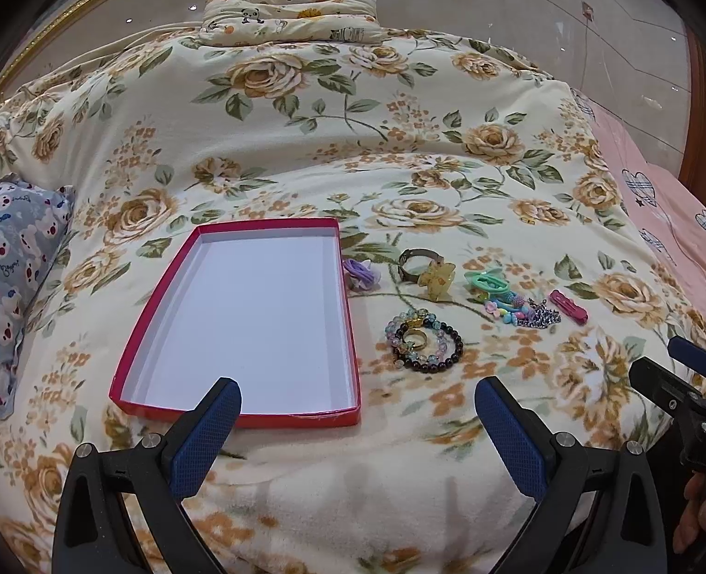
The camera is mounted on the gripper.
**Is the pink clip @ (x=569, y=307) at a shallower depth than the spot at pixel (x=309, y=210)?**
Yep.

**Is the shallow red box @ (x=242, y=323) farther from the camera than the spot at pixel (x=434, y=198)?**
Nope.

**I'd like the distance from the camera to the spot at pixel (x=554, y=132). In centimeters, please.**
Approx. 57.0 cm.

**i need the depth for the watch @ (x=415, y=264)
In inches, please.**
Approx. 13.7 in.

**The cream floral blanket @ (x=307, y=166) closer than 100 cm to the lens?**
Yep.

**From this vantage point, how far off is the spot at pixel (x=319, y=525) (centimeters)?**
Approx. 12.0 cm.

